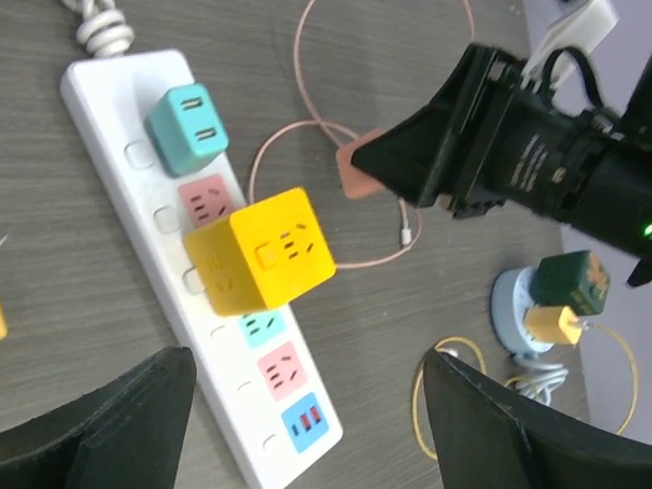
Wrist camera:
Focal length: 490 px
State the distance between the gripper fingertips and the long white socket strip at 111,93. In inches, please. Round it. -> 9 in from the fingertips.
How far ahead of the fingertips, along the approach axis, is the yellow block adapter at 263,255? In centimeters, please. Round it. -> Around 11 cm to go.
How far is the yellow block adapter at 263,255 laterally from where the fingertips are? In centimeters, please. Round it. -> About 3 cm to the left.
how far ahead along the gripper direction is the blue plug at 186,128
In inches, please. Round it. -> 6 in in the pointing direction.
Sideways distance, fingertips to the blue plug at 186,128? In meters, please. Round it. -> Maybe 0.07 m to the left.
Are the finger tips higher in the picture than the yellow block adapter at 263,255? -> No.
